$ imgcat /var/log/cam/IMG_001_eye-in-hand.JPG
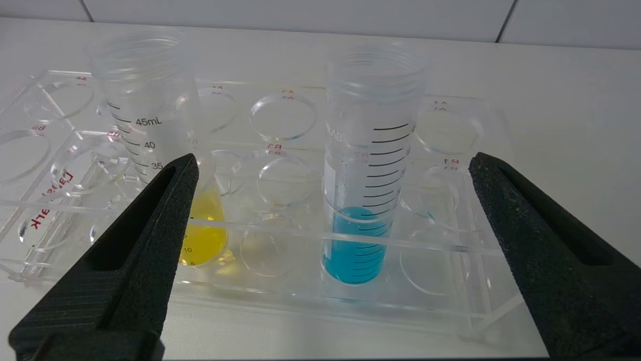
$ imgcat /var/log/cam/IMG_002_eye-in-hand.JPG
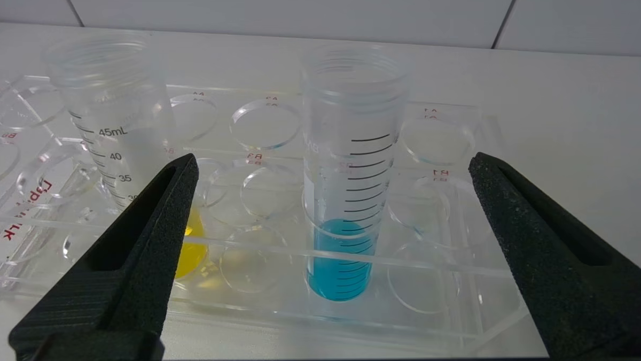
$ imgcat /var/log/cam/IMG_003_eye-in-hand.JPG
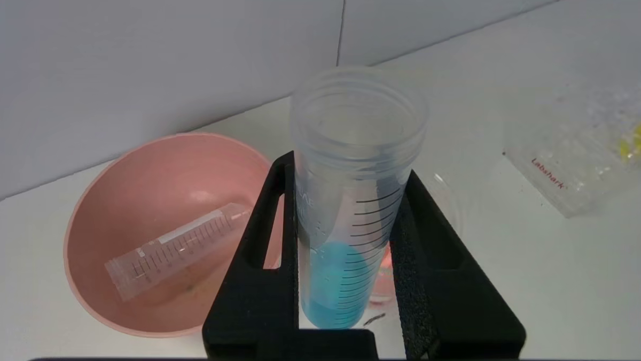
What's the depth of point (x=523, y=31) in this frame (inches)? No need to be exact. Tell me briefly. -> The depth of point (x=523, y=31) is 20 in.
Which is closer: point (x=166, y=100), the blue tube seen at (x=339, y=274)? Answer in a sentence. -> Out of point (x=166, y=100) and the blue tube seen at (x=339, y=274), closest to the camera is the blue tube seen at (x=339, y=274).
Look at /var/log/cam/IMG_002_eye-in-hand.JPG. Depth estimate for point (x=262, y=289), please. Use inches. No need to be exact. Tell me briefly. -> The distance between the lens and point (x=262, y=289) is 7 in.
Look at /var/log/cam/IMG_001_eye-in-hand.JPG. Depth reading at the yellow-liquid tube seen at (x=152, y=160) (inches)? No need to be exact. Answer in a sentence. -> The range from the camera to the yellow-liquid tube seen at (x=152, y=160) is 5 in.
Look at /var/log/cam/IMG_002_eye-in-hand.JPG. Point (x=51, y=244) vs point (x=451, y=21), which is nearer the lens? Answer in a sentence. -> Of the two, point (x=51, y=244) and point (x=451, y=21), the one nearest the camera is point (x=51, y=244).
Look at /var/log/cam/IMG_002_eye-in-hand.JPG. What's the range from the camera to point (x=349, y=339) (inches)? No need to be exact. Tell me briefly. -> The depth of point (x=349, y=339) is 7 in.
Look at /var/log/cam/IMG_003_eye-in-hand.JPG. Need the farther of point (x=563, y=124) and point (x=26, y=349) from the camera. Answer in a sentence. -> Of point (x=563, y=124) and point (x=26, y=349), the one with the larger depth is point (x=563, y=124).
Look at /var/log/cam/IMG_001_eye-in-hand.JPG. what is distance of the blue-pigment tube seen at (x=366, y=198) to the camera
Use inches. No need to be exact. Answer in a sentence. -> The z-distance from the camera to the blue-pigment tube seen at (x=366, y=198) is 5 in.
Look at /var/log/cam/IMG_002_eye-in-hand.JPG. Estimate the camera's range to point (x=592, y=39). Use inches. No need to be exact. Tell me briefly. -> From the lens, point (x=592, y=39) is about 12 in away.
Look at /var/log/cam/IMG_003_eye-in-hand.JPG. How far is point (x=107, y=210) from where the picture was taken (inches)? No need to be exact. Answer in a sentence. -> From where the picture was taken, point (x=107, y=210) is about 10 in away.
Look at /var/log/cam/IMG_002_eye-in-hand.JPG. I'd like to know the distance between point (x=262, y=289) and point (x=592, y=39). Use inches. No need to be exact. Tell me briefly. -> The Euclidean distance from point (x=262, y=289) to point (x=592, y=39) measures 14 in.
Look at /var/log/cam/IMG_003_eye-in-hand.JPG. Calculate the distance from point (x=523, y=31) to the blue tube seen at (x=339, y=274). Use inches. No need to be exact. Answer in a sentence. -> The distance separating point (x=523, y=31) and the blue tube seen at (x=339, y=274) is roughly 21 in.
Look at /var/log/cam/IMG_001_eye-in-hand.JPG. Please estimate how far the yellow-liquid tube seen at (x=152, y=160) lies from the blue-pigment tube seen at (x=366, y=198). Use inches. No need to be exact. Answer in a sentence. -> The direct distance between the yellow-liquid tube seen at (x=152, y=160) and the blue-pigment tube seen at (x=366, y=198) works out to 3 in.
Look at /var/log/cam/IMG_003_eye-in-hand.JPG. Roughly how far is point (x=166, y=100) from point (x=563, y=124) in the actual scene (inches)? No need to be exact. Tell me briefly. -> Between point (x=166, y=100) and point (x=563, y=124), the distance is 17 in.
